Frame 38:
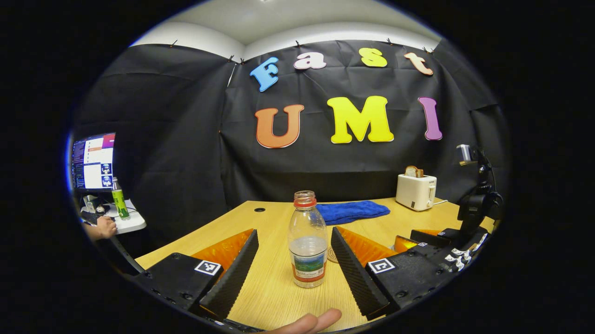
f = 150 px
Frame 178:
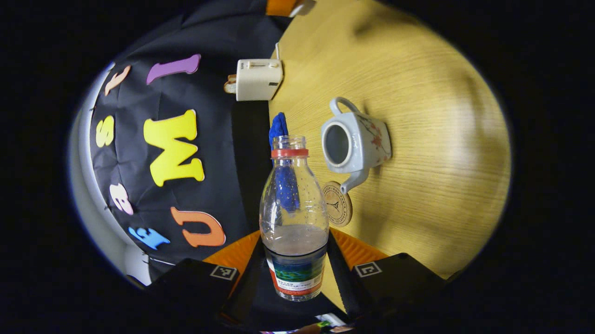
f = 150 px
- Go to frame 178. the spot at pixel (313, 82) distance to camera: 25.2 centimeters.
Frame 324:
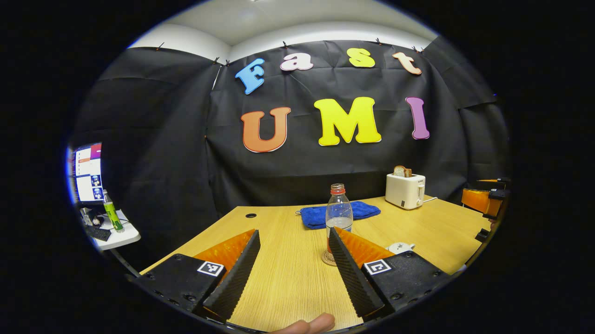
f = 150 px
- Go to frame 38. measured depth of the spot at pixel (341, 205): 59.0 centimeters.
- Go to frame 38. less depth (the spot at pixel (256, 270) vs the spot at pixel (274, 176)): The spot at pixel (256, 270).
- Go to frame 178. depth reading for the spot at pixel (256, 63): 34.4 centimeters.
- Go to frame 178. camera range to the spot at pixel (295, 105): 35.2 centimeters.
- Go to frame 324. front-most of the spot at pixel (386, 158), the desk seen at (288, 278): The desk seen at (288, 278).
